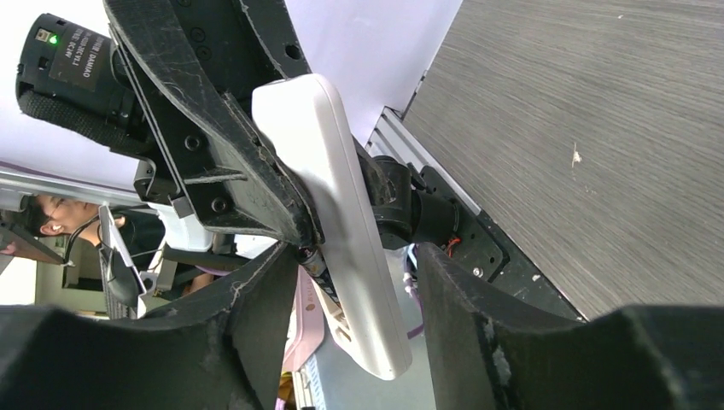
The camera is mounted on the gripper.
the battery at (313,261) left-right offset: left 16 mm
